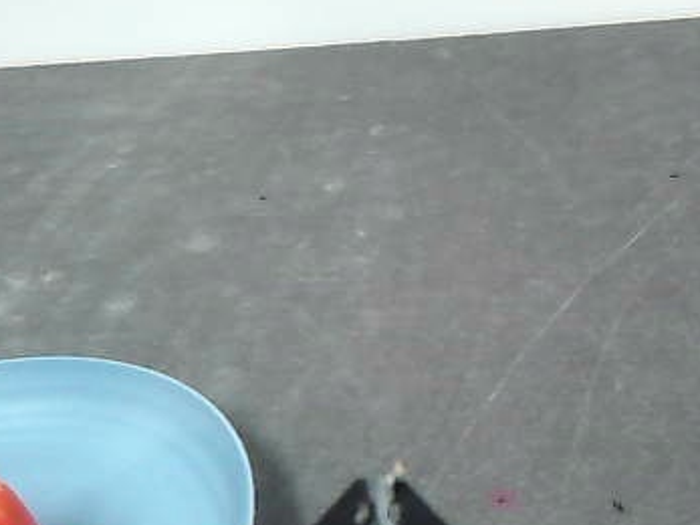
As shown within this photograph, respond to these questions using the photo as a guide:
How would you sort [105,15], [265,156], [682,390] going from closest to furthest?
[682,390], [265,156], [105,15]

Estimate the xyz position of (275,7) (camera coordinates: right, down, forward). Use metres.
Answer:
(-0.060, -0.207, 0.759)

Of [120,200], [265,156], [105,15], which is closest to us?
[120,200]

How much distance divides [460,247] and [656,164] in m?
0.133

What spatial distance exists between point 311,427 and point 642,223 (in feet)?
0.666

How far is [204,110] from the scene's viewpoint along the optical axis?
25.93 inches

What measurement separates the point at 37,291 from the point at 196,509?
0.643 ft

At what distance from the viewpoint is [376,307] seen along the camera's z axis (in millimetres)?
401

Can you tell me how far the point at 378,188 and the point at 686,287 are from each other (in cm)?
18.5

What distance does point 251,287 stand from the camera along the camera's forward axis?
0.430 m

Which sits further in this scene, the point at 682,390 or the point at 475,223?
the point at 475,223

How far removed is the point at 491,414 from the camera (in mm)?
329

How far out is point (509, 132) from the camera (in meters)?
0.557

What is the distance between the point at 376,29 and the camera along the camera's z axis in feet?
2.487

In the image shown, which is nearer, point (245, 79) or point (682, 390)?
point (682, 390)

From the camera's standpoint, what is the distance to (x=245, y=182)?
538mm

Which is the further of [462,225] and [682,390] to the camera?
[462,225]

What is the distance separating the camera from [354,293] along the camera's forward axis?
41.3 centimetres

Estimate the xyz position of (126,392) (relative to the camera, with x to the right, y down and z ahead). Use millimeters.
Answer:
(-83, 49, 338)

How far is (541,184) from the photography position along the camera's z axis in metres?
0.490

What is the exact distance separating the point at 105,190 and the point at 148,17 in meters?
0.278

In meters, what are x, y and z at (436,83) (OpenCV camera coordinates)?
(0.062, -0.126, 0.652)

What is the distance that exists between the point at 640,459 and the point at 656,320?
0.085m
